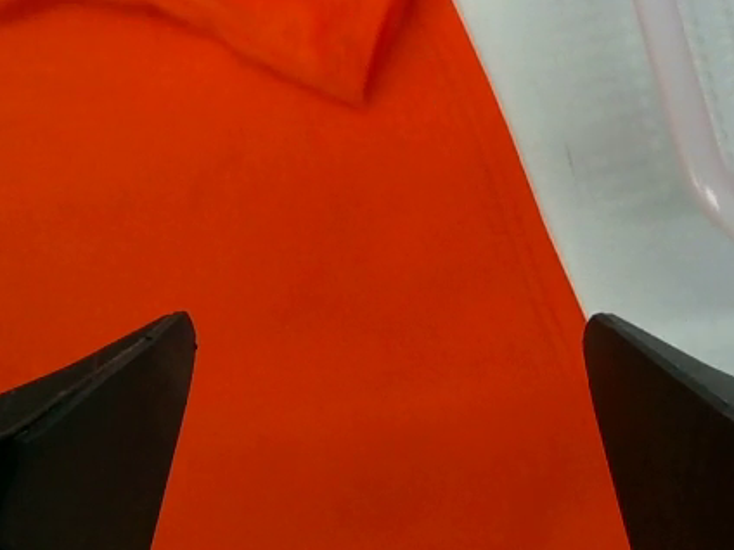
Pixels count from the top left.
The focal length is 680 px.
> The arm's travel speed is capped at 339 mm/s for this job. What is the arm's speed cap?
The arm's travel speed is capped at 339 mm/s.
> Checking: how far is the spot at (272, 90) from my camera right now?
about 34.0 centimetres
> If I drew a straight line from the spot at (272, 90) to the cloth at (364, 31), how long would it be?
about 5.4 centimetres
> Between the spot at (598, 132) and the spot at (544, 493), what's the distance?
about 16.7 centimetres
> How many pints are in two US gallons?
16 pints
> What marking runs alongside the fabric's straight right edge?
A faint line of stitching, like a hem, runs alongside it.
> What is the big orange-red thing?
It is a piece of fabric, lying mostly flat with a fold at the top.
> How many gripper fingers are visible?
Two fingers
> Distance, the spot at (700, 255) to the spot at (38, 170)?
about 32.7 centimetres
